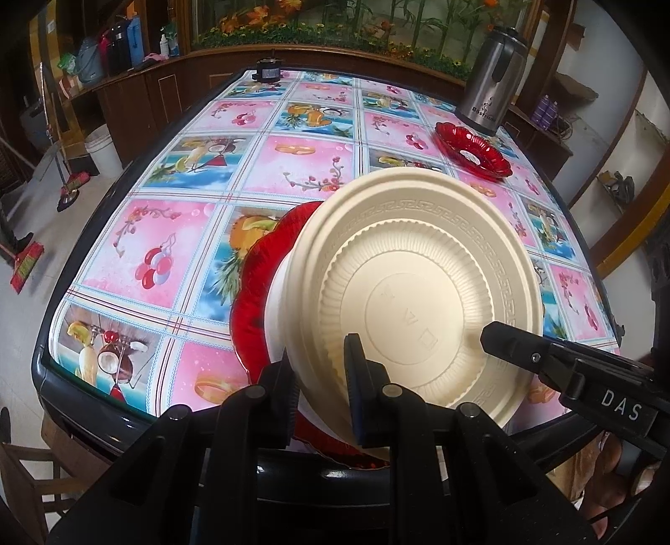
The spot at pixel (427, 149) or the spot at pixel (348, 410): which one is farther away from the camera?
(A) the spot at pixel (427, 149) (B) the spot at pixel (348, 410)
A

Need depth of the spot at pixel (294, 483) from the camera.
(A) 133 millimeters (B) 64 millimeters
A

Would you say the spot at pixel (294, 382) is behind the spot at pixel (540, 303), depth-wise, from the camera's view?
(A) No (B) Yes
A

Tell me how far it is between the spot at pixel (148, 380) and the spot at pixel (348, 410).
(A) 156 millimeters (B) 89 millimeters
A

